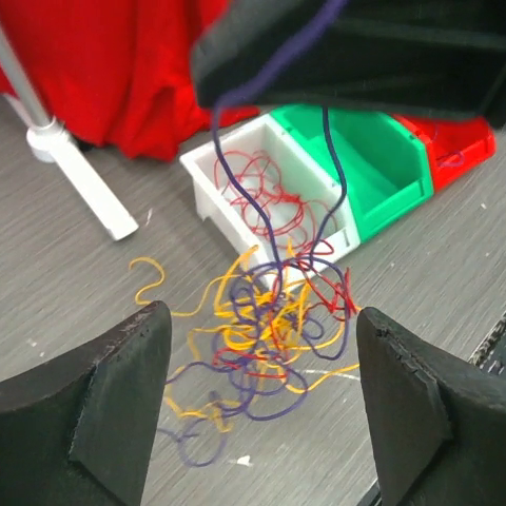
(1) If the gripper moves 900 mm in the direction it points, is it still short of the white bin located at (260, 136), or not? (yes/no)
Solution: No.
